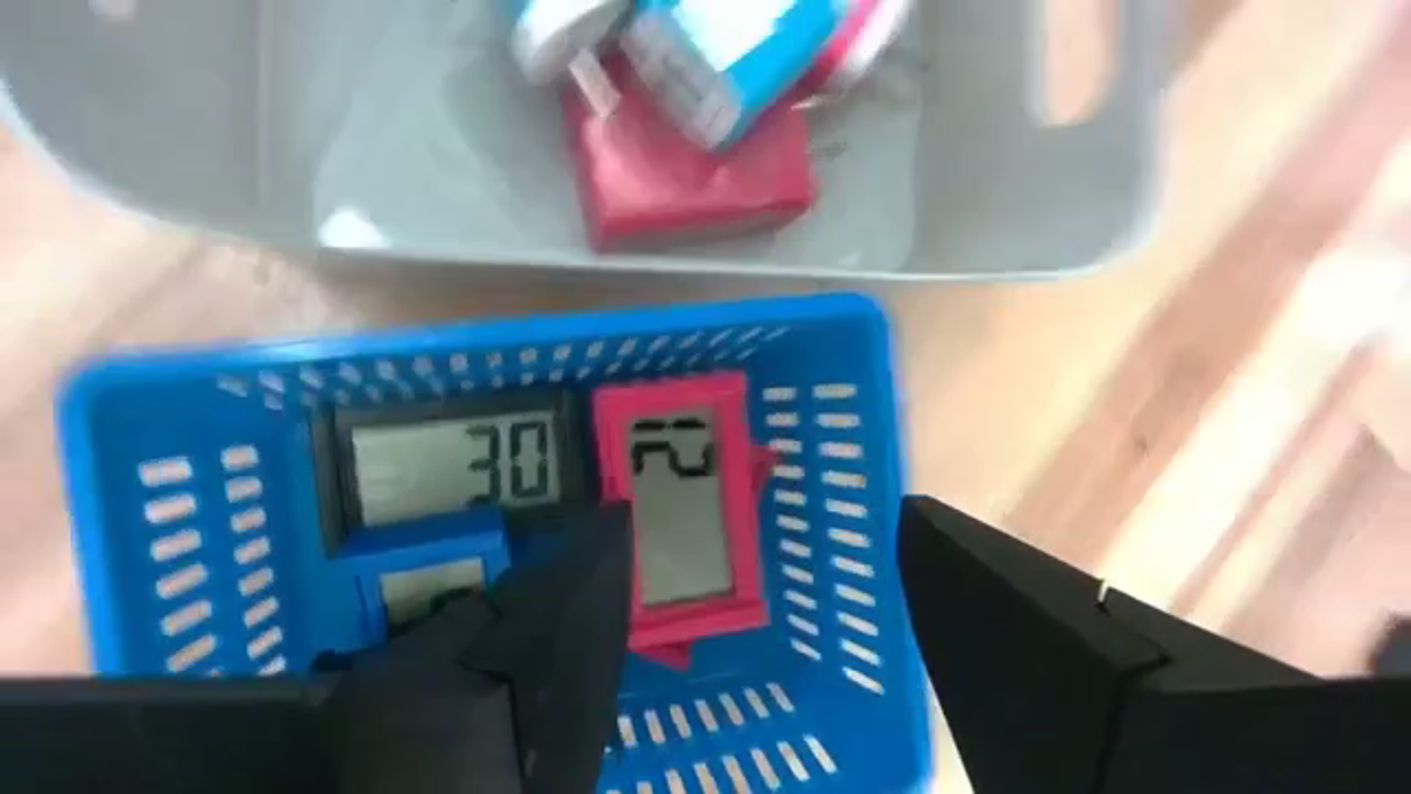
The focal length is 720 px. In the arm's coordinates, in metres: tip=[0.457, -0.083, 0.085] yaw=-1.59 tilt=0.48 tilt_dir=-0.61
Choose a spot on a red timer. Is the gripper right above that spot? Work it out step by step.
Red timer: at (686, 519)
Where the gripper would land: (685, 496)
Error right in the image: about 0.001 m
Error up in the image: about -0.005 m
Image right, in the arm's axes = (cos(yaw), sin(yaw)) = (cos(-1.59), sin(-1.59)) = (-0.019, -1.000)
Image up, in the arm's axes = (-sin(yaw), cos(yaw)) = (1.000, -0.019)
Move = error right * image right + error up * image up = 0.001 * (-0.019, -1.000) + (-0.005) * (1.000, -0.019) = (-0.005, -0.001) m
Goal = tip + move = (0.457, -0.083) + (-0.005, -0.001) = (0.452, -0.084) m
Length of the move = sqrt((-0.005)^2 + (-0.001)^2) = 0.005 m
Lined up (within 0.02 m)? 0.005 < 0.02, so yes
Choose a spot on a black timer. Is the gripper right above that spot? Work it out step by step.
Black timer: at (453, 462)
Where the gripper would land: (685, 496)
Error right in the image: about -0.052 m
Error up in the image: about 0.008 m
Image right, in the arm's axes = (cos(yaw), sin(yaw)) = (cos(-1.59), sin(-1.59)) = (-0.019, -1.000)
Image up, in the arm's axes = (-sin(yaw), cos(yaw)) = (1.000, -0.019)
Move = error right * image right + error up * image up = -0.052 * (-0.019, -1.000) + 0.008 * (1.000, -0.019) = (0.009, 0.052) m
Goal = tip + move = (0.457, -0.083) + (0.009, 0.052) = (0.466, -0.031) m
Length of the move = sqrt(0.009^2 + 0.052^2) = 0.053 m
Lined up (within 0.02 m)? 0.053 >= 0.02, so no
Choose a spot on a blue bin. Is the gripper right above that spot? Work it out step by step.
Blue bin: at (153, 420)
Where the gripper would land: (685, 496)
Error right in the image: about -0.101 m
Error up in the image: about 0.017 m
Image right, in the arm's axes = (cos(yaw), sin(yaw)) = (cos(-1.59), sin(-1.59)) = (-0.019, -1.000)
Image up, in the arm's axes = (-sin(yaw), cos(yaw)) = (1.000, -0.019)
Move = error right * image right + error up * image up = -0.101 * (-0.019, -1.000) + 0.017 * (1.000, -0.019) = (0.019, 0.101) m
Goal = tip + move = (0.457, -0.083) + (0.019, 0.101) = (0.476, 0.018) m
Length of the move = sqrt(0.019^2 + 0.101^2) = 0.103 m
Lined up (within 0.02 m)? 0.103 >= 0.02, so no
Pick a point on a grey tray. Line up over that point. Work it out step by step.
Grey tray: at (1083, 199)
Where the gripper would land: (685, 496)
Error right in the image: about 0.078 m
Error up in the image: about 0.065 m
Image right, in the arm's axes = (cos(yaw), sin(yaw)) = (cos(-1.59), sin(-1.59)) = (-0.019, -1.000)
Image up, in the arm's axes = (-sin(yaw), cos(yaw)) = (1.000, -0.019)
Move = error right * image right + error up * image up = 0.078 * (-0.019, -1.000) + 0.065 * (1.000, -0.019) = (0.064, -0.079) m
Goal = tip + move = (0.457, -0.083) + (0.064, -0.079) = (0.521, -0.162) m
Length of the move = sqrt(0.064^2 + (-0.079)^2) = 0.102 m
Lined up before moving (within 0.02 m)? 0.102 >= 0.02, so no
